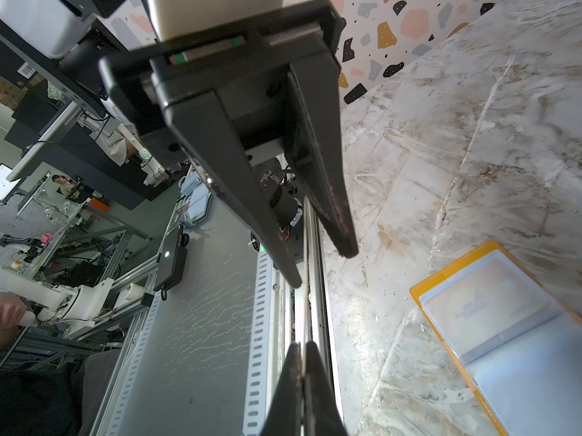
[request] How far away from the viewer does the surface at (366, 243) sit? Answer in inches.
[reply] Measured from the camera, the surface at (366, 243) is 14.0 in away.
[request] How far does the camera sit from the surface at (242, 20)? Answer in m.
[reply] The range from the camera to the surface at (242, 20) is 0.102 m.
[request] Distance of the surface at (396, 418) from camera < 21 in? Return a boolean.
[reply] True
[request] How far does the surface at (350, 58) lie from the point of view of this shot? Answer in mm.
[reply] The camera sees the surface at (350, 58) at a depth of 565 mm.
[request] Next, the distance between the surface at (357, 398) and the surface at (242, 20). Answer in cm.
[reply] A straight line from the surface at (357, 398) to the surface at (242, 20) would be 32.3 cm long.
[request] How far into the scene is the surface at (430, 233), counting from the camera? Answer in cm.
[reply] The surface at (430, 233) is at a depth of 30.5 cm.
